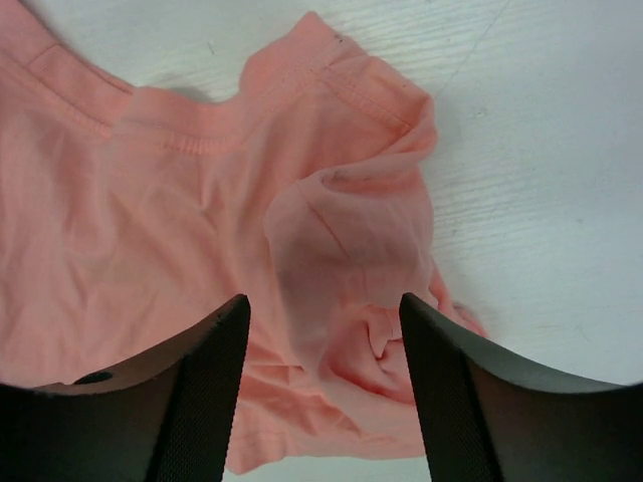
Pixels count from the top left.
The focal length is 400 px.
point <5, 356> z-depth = 21.1cm
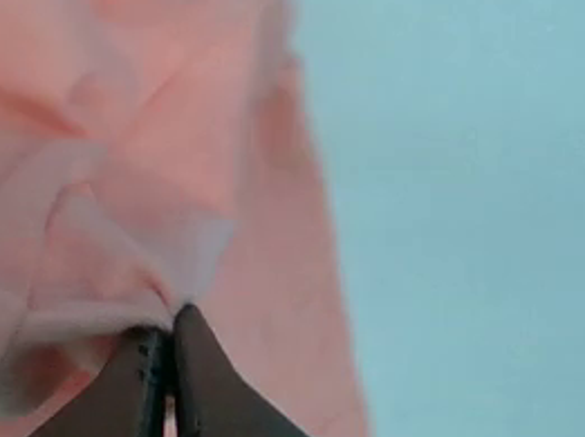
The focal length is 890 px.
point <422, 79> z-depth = 35.7cm
